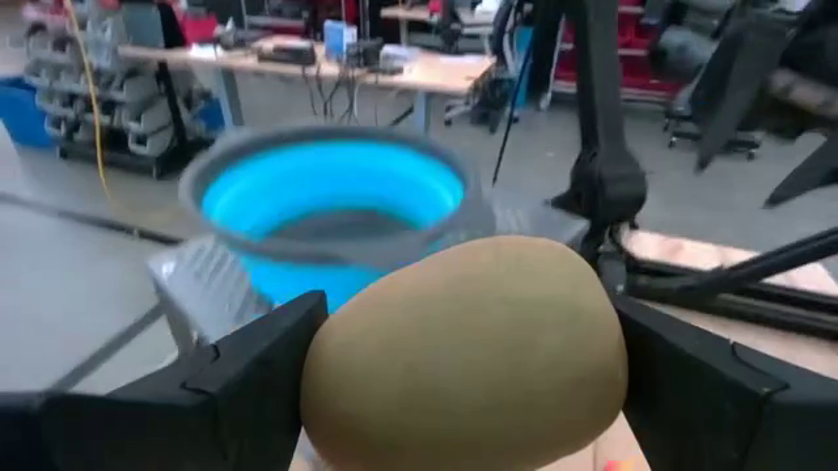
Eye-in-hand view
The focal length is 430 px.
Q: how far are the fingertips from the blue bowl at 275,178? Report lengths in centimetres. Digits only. 28.4
